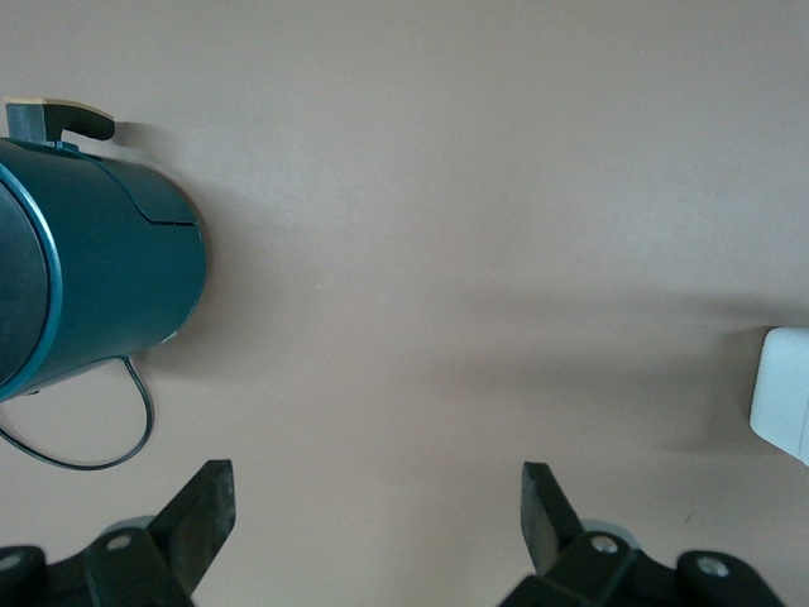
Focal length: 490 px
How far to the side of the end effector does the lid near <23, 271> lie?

left 0.268 metres

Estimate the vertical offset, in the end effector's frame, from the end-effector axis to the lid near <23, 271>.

up 0.073 metres

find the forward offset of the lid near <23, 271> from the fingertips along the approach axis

~0.192 metres

